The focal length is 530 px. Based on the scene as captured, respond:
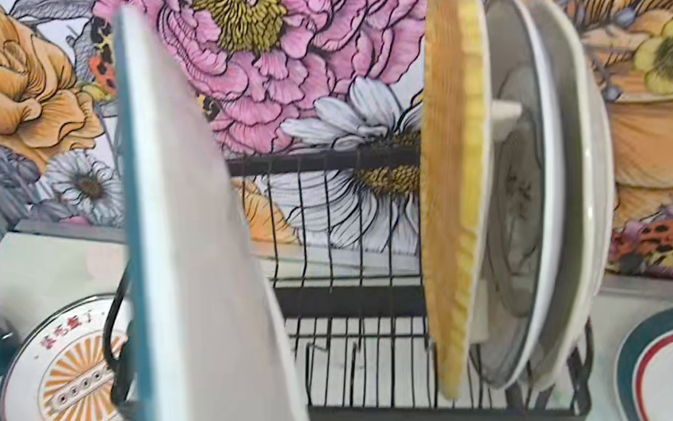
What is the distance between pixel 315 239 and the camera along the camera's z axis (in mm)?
709

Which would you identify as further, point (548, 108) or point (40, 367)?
point (40, 367)

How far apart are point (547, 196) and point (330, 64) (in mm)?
353

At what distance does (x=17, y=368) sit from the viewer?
0.593 metres

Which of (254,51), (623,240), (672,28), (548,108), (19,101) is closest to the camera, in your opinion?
(548,108)

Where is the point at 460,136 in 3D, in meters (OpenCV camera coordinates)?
(0.047, -0.025, 0.210)

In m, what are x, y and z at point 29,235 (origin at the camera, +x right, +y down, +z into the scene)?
(-0.464, 0.037, 0.772)

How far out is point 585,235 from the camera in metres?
0.215

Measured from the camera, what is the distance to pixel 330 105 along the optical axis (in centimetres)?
56.2

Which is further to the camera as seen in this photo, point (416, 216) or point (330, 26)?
point (416, 216)

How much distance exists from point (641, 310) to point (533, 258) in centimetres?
43.4

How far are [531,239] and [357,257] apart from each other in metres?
0.466

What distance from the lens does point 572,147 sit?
21.6 cm

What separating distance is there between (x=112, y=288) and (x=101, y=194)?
0.142m

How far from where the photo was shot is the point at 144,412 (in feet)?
0.193

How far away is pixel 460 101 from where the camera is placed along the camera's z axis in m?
0.211

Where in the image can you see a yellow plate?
(455, 183)

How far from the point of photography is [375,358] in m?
0.566
